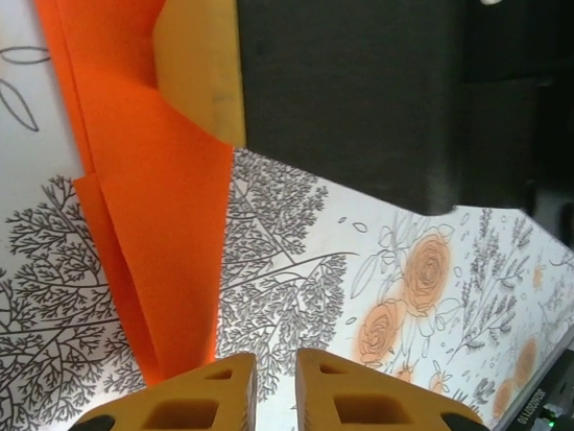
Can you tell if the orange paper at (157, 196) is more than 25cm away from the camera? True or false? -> False
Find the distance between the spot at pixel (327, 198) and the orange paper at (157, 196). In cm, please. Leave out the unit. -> 6.4
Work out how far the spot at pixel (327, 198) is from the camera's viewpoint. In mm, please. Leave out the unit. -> 145
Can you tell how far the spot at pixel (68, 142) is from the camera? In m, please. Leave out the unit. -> 0.088
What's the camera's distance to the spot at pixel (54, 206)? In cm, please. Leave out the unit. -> 8.8
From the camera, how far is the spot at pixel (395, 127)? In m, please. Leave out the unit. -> 0.061
